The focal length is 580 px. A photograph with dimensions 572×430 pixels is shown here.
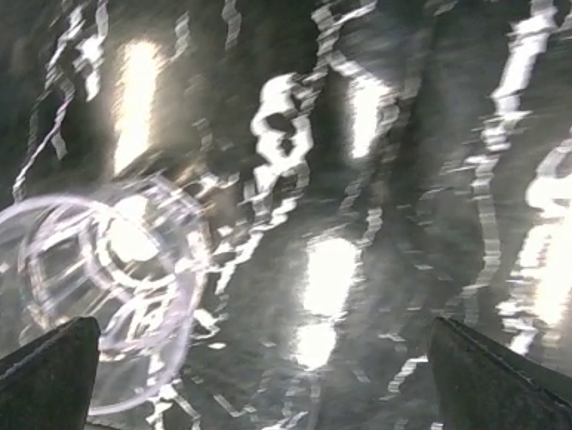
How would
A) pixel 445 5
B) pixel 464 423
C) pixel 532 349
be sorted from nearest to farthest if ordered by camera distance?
pixel 464 423 → pixel 445 5 → pixel 532 349

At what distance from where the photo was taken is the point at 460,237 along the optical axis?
0.278 meters

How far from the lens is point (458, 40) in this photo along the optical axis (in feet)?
0.845

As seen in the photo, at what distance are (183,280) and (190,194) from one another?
4.4 cm

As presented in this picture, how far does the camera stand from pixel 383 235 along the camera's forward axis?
10.99 inches

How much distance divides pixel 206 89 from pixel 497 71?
0.421ft

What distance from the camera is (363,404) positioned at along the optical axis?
0.301 metres

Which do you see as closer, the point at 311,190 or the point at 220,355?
the point at 311,190

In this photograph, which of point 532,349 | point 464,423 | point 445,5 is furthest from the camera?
point 532,349

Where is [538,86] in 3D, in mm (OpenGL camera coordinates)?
(110, 56, -260)

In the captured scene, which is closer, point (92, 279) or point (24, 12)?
point (24, 12)

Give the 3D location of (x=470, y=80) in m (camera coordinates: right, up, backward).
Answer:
(0.081, 0.058, -0.261)

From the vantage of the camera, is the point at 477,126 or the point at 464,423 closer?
the point at 464,423

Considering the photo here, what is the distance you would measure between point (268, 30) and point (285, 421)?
198 millimetres

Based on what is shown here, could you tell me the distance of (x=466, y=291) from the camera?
11.16 inches

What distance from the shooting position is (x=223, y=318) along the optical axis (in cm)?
29.4

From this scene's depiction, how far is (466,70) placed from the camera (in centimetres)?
26.0

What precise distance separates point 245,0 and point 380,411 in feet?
0.696

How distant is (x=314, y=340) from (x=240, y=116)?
0.117 metres

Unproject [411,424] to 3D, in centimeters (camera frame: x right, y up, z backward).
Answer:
(6.6, -11.1, -30.2)

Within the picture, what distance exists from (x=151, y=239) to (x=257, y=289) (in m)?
0.058

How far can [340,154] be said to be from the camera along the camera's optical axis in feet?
0.892

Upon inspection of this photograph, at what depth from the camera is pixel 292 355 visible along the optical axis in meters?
0.296
